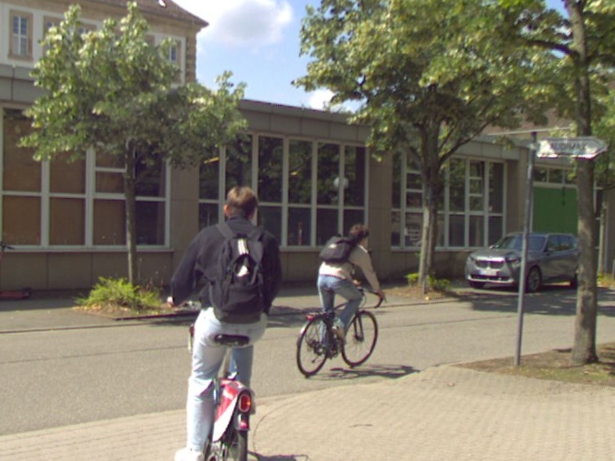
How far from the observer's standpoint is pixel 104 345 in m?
14.1

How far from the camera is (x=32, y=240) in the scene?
61.6 ft

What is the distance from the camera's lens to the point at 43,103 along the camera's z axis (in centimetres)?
1831

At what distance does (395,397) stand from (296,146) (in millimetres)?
14592

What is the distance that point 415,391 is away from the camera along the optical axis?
10332 millimetres

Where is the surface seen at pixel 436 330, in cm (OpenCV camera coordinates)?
(250, 192, 1805)

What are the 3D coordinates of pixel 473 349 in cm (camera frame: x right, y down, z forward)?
(266, 189, 1501)

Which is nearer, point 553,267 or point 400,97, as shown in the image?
point 400,97

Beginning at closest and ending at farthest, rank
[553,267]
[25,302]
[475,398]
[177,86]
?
[475,398] < [177,86] < [25,302] < [553,267]

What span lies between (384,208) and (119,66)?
1278 centimetres

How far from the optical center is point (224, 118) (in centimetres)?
1791

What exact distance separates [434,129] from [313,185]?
461 cm

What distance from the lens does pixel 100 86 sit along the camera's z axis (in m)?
14.9

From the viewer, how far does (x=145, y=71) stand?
15679 millimetres

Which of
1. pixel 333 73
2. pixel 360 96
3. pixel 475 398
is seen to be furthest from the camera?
pixel 333 73

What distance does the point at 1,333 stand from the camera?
1460cm

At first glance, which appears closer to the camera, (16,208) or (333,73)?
(16,208)

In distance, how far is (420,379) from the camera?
11676mm

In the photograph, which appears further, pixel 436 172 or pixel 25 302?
pixel 436 172

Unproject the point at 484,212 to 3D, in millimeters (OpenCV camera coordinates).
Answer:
(6009, -619, 31926)

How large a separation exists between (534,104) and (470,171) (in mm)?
11235

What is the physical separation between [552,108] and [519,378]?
10404 mm

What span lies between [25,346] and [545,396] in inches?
315
